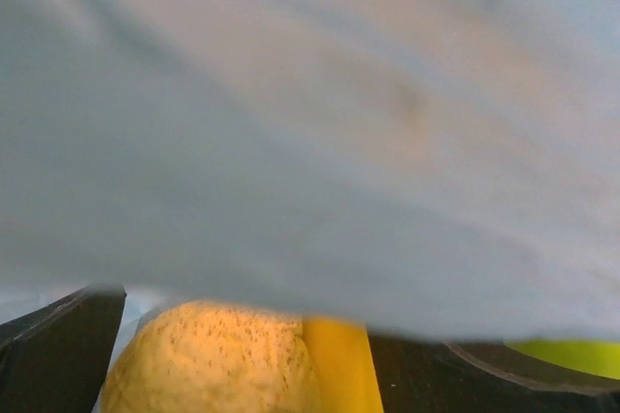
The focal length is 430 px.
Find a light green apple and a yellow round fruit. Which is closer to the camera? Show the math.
Light green apple: pixel (590, 357), depth: about 17.6 cm
Yellow round fruit: pixel (211, 392), depth: about 11.0 cm
Comparison: 11.0 < 17.6
Closer to the camera: yellow round fruit
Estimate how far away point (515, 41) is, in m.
0.197
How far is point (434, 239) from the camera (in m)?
0.188
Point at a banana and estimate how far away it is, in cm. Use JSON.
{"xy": [345, 397], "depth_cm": 13.5}
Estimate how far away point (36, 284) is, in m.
0.187
